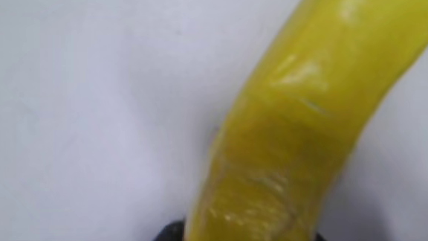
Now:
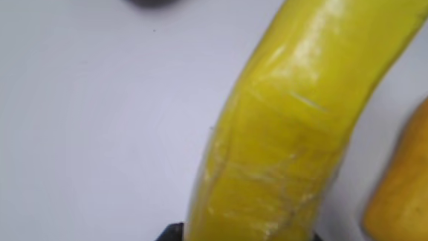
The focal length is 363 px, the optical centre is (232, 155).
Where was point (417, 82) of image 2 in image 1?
out of view
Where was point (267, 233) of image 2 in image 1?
moved
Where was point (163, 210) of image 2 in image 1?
[123, 234]
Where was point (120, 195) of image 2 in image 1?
[37, 204]
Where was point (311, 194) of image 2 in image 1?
moved
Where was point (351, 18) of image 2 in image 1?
moved
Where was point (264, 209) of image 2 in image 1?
moved
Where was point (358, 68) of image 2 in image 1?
moved
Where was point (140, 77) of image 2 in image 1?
out of view
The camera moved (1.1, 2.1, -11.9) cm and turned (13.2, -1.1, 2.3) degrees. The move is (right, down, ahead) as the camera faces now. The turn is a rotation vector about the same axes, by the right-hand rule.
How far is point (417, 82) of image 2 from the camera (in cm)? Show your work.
In image 1: out of view, so can't triangulate
Depth ≈ 22.5 cm
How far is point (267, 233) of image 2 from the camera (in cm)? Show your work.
In image 1: it moved, so can't triangulate
Depth ≈ 8.4 cm
